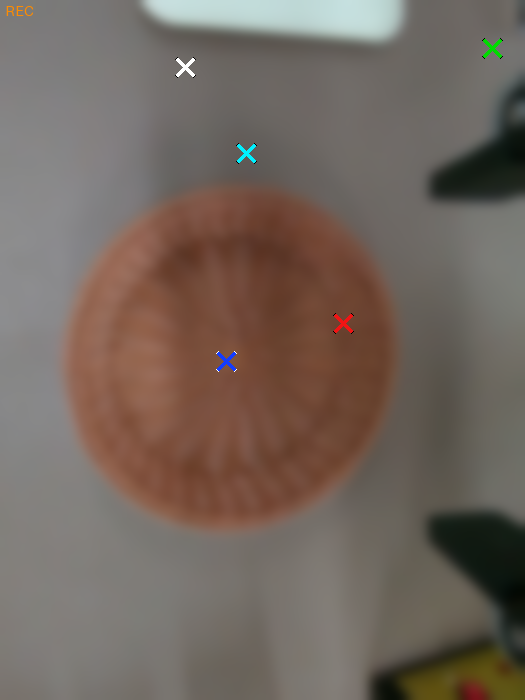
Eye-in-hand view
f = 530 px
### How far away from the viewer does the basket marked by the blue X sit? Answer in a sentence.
From the lens, the basket marked by the blue X is about 487 millimetres away.

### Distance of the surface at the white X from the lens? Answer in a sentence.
The distance from the camera to the surface at the white X is 459 millimetres.

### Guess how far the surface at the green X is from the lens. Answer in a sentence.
The range from the camera to the surface at the green X is 555 millimetres.

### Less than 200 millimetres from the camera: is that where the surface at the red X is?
No.

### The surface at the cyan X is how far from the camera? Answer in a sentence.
The surface at the cyan X appears at a camera distance of 485 millimetres.

